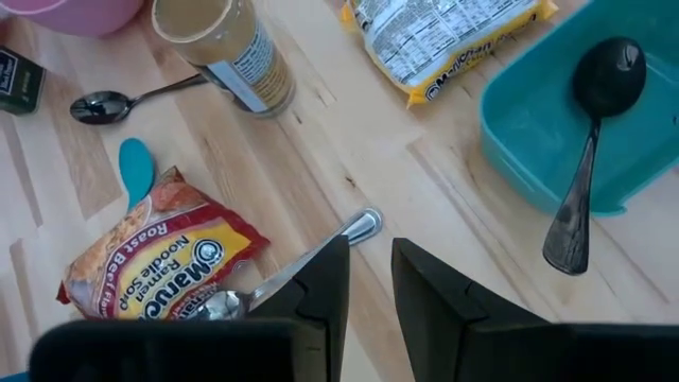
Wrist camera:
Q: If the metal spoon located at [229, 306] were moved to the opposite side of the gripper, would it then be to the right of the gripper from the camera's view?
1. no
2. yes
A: 2. yes
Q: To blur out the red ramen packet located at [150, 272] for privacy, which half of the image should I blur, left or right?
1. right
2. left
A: 2. left
